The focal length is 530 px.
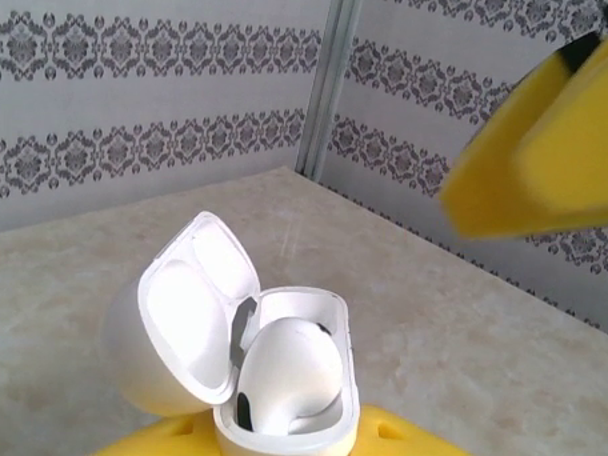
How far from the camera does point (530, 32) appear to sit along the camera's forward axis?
2.364ft

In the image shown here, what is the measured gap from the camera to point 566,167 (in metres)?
0.10

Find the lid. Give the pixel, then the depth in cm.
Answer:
(183, 316), 7.7 cm

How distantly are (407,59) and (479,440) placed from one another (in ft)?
1.94

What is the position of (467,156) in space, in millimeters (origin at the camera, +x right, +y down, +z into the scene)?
(49, -21, 161)

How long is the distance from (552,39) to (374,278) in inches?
15.39

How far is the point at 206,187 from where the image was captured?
2.654 ft

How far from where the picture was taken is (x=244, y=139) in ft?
2.82

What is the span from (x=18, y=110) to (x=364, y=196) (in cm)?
58.0

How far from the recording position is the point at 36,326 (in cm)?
46.8

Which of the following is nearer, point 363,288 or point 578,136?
point 578,136

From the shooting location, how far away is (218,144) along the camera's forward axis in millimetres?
819

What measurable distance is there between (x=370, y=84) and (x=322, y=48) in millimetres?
103

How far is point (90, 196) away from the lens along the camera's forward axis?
677mm

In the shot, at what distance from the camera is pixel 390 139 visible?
89.5 cm

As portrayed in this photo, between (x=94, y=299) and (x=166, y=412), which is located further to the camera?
(x=94, y=299)

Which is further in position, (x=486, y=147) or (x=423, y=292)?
(x=423, y=292)

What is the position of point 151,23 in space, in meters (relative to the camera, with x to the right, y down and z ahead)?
(-0.188, -0.252, 0.644)
